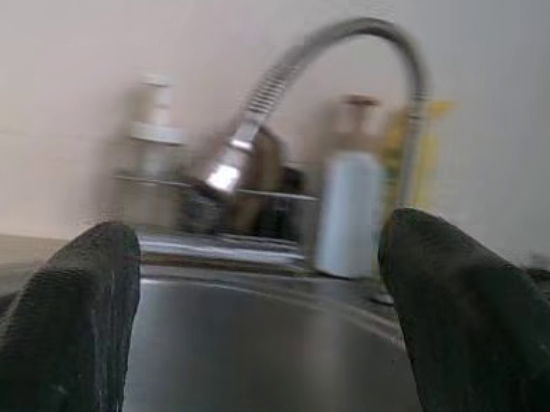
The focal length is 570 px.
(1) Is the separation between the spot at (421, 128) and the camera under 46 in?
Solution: yes
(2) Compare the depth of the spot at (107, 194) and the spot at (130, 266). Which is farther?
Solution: the spot at (107, 194)
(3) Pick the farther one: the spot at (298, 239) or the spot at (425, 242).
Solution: the spot at (298, 239)
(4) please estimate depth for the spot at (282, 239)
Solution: 22.9 in
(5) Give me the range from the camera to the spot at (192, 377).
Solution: 20.6 in
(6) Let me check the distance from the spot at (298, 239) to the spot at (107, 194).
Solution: 8.2 in
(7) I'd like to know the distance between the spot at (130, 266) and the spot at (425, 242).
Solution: 1.8 in
